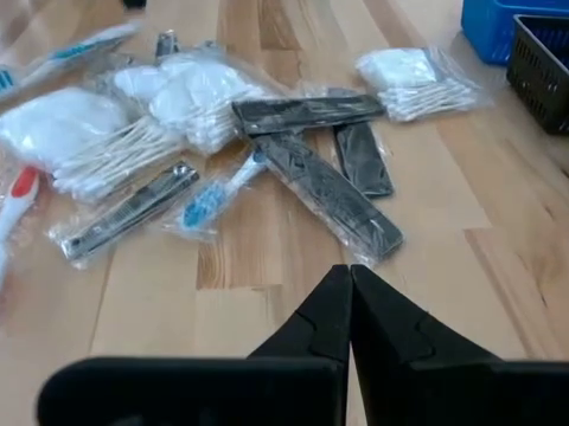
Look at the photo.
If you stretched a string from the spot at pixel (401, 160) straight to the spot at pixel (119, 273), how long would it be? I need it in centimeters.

19.0 centimeters

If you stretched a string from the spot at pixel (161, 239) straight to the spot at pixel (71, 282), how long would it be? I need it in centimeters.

4.6 centimeters

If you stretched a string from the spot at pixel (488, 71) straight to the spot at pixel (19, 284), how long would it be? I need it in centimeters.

40.3 centimeters

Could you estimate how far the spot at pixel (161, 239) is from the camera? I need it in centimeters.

21.4 centimeters

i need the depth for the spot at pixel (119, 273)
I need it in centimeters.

19.9 centimeters

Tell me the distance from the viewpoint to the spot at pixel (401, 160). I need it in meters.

0.265 meters

